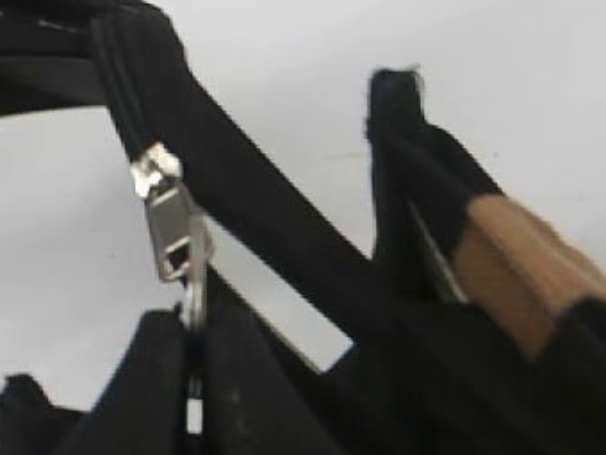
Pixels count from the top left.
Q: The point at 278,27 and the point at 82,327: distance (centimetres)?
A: About 16.8 cm
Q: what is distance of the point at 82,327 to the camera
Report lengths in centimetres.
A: About 36.1 cm
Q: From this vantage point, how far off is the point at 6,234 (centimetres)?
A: About 39.0 cm
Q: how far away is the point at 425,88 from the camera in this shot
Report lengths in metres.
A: About 0.384 m
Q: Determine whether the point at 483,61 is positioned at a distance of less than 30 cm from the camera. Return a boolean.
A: False
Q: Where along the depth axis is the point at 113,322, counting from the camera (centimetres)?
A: About 36.0 cm
